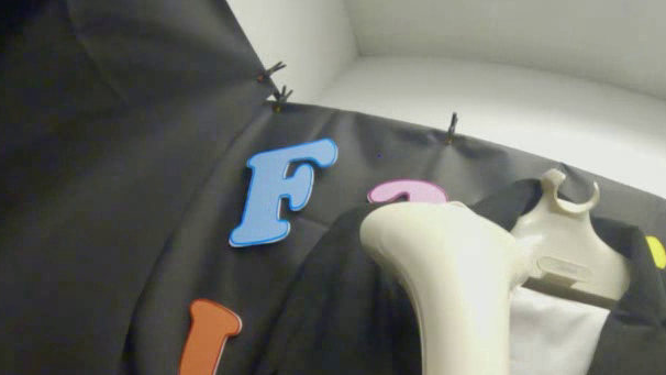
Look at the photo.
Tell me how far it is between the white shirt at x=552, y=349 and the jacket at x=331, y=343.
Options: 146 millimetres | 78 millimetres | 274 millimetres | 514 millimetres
146 millimetres
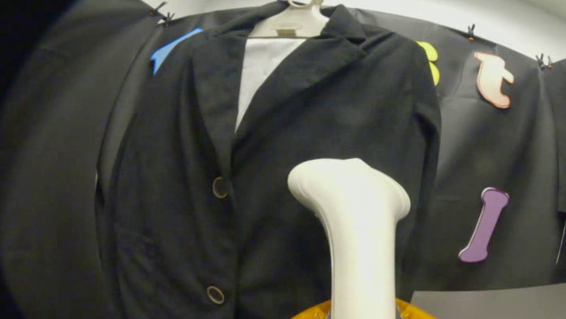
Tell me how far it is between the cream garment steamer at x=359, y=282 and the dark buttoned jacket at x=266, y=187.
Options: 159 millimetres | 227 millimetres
159 millimetres
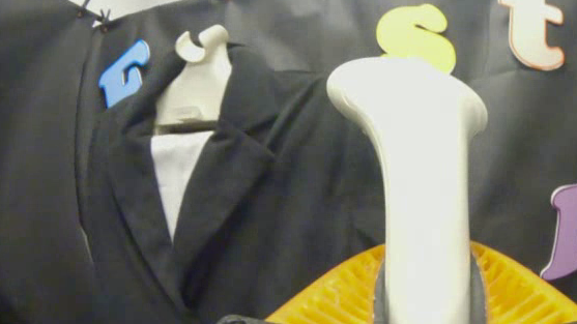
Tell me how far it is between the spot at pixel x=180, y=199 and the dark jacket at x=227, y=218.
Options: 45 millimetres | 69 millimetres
69 millimetres
